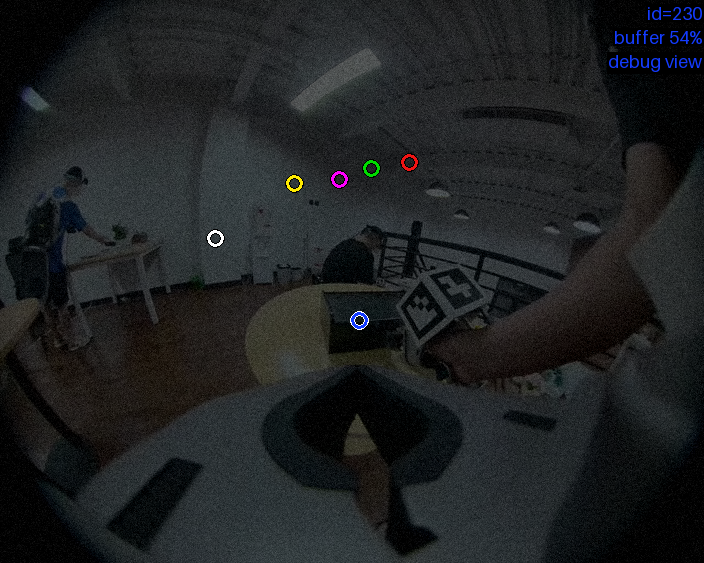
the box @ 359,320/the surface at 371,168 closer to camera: box @ 359,320
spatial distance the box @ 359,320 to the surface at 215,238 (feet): 8.2
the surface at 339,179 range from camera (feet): 9.7
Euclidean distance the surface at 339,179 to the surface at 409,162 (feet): 5.9
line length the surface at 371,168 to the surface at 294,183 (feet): 6.2
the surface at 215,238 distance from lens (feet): 5.9
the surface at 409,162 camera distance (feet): 10.8
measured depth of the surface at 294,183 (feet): 8.0
